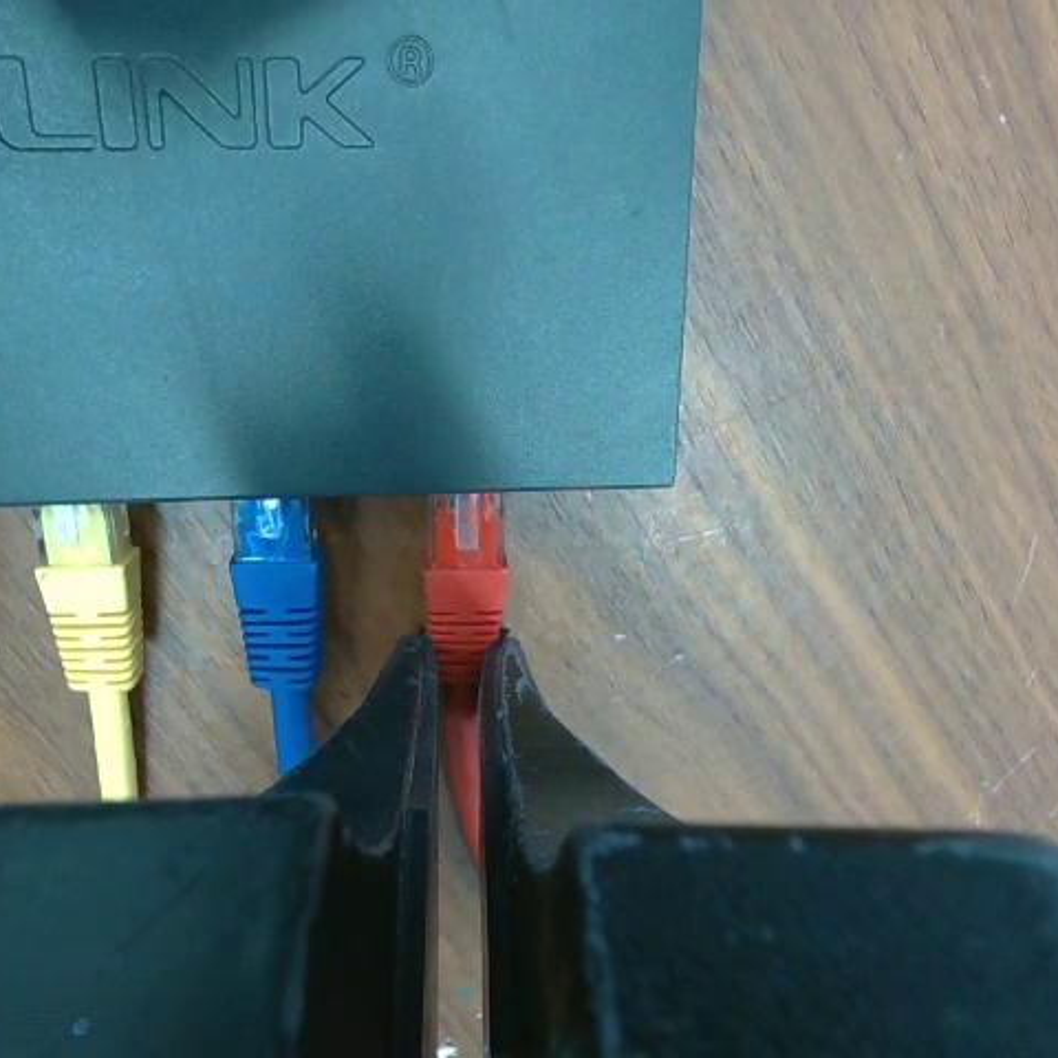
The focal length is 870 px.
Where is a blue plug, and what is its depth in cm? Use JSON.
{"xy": [276, 585], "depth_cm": 13.4}
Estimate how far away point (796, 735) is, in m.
0.163
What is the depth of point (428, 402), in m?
0.117
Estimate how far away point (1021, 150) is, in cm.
13.6
